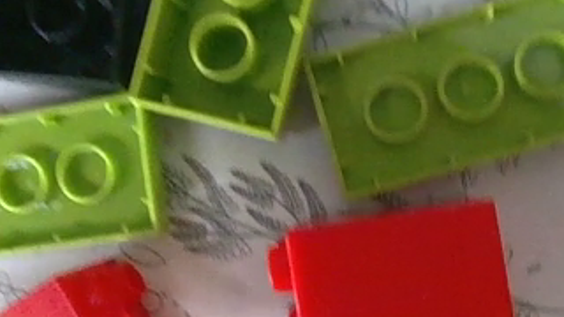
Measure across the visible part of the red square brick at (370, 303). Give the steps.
True span ≈ 3.9 cm
Opposite edges: (292, 313), (509, 286)
Apparent span = √((509 - 292)² + (313 - 286)²) = 219 px
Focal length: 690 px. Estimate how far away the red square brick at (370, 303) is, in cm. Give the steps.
Distance from the camera = focal length × true span / apparent span = 690 × 3.9 / 219 = 12.3 cm
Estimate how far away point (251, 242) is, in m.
0.160
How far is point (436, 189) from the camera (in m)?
0.154
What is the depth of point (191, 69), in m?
0.145
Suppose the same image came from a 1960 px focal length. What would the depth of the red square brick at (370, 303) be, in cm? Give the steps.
Distance from the camera = focal length × true span / apparent span = 1960 × 3.9 / 219 = 34.9 cm
